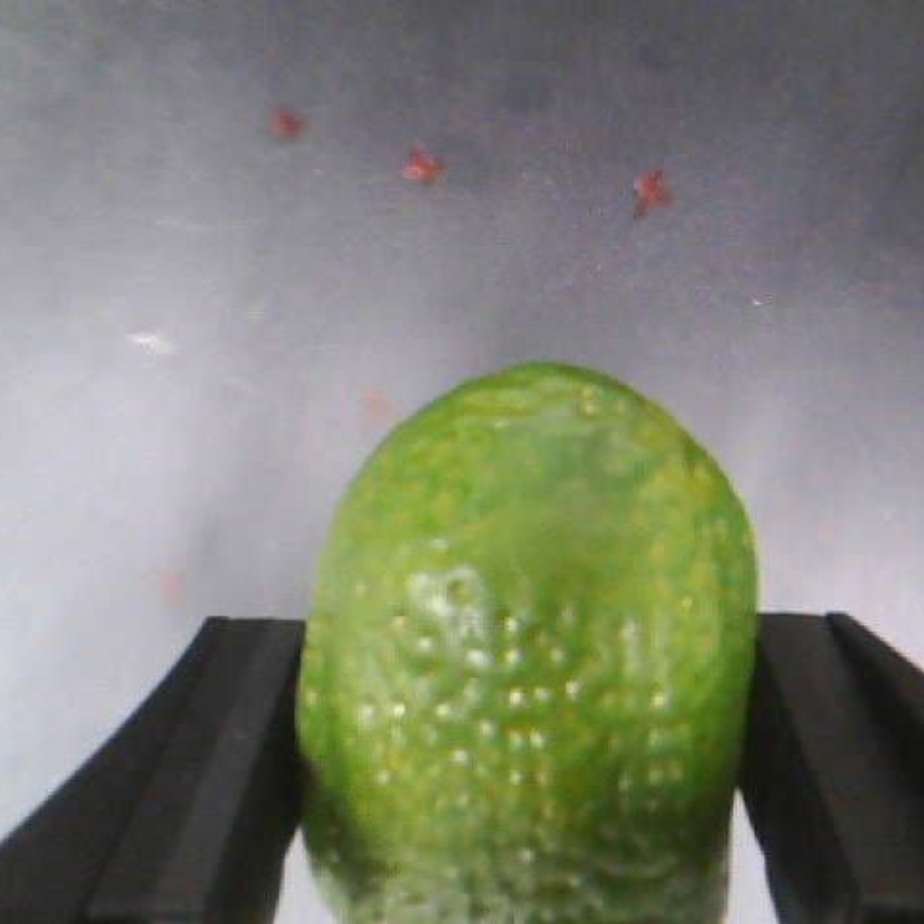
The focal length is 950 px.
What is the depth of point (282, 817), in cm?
10.0
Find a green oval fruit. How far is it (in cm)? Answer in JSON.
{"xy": [532, 626], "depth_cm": 8.9}
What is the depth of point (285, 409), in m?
0.31
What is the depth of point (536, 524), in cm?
9.3
